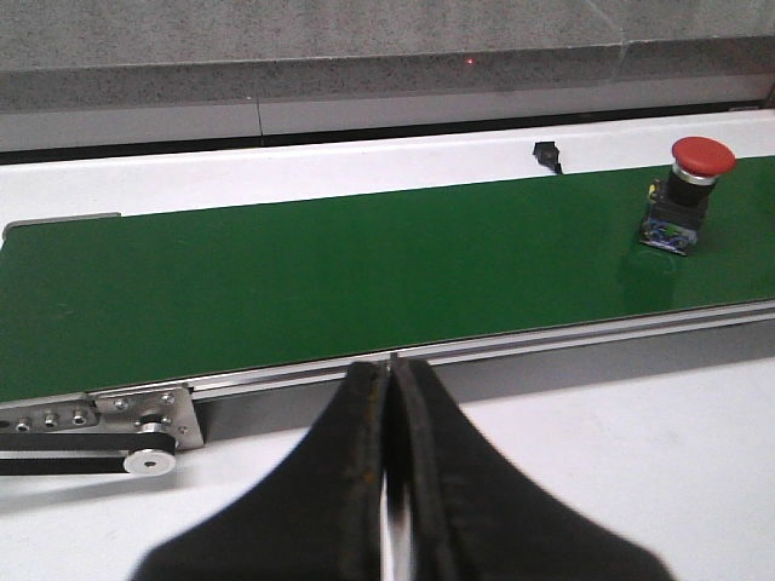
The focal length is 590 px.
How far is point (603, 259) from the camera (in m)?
0.411
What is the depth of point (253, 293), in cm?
38.2
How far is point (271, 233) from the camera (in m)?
0.422
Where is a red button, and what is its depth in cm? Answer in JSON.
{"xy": [706, 157], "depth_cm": 38.9}
